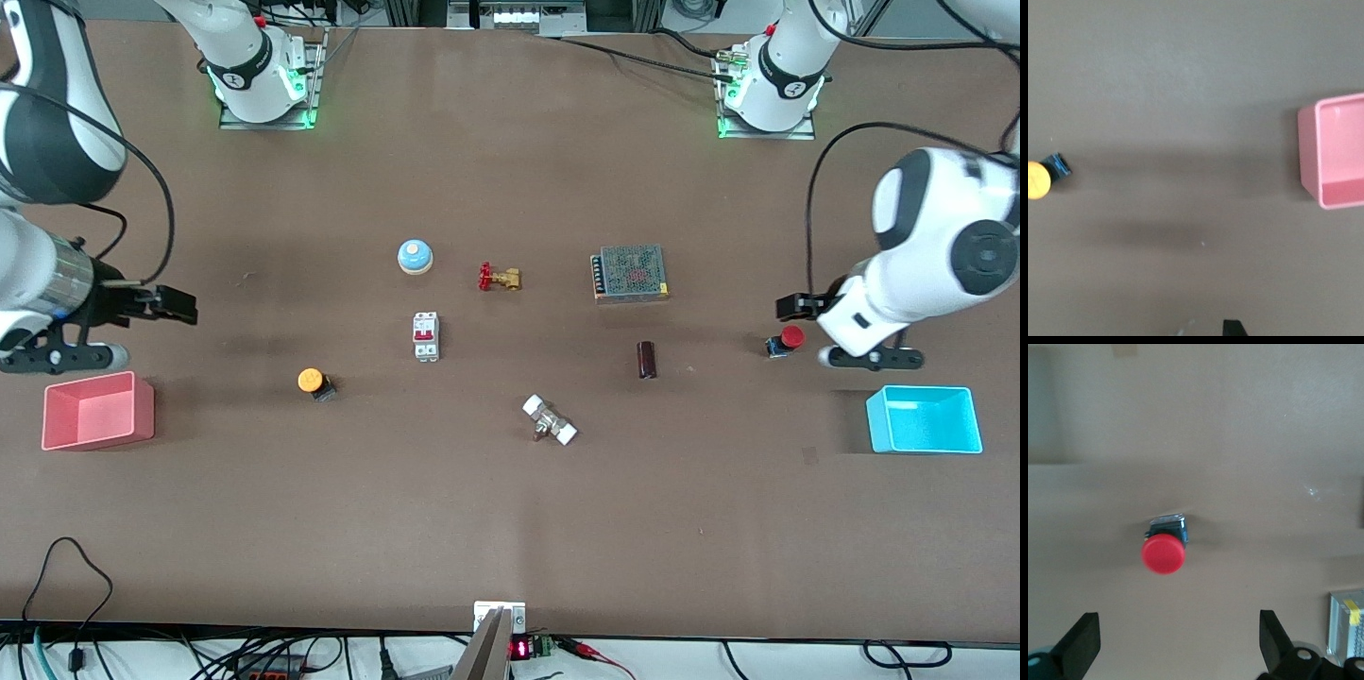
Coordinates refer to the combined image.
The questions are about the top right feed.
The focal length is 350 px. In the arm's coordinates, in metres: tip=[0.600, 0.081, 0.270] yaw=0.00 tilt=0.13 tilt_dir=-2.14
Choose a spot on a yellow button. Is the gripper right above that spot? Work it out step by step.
Yellow button: at (1032, 180)
Where the gripper would land: (1151, 201)
Gap right in the image ≈ -0.117 m
Gap up in the image ≈ 0.040 m
Image right, in the arm's axes = (cos(yaw), sin(yaw)) = (cos(0.00), sin(0.00)) = (1.000, 0.000)
Image up, in the arm's axes = (-sin(yaw), cos(yaw)) = (0.000, 1.000)
Move = gap right × image right + gap up × image up = -0.117 × (1.000, 0.000) + 0.040 × (0.000, 1.000) = (-0.117, 0.040) m
New position = tip + move = (0.600, 0.081) + (-0.117, 0.040) = (0.483, 0.121) m
Length of the move = √((-0.117)² + 0.040²) = 0.124 m
Lined up (within 0.02 m)? 0.124 ≥ 0.02, so no
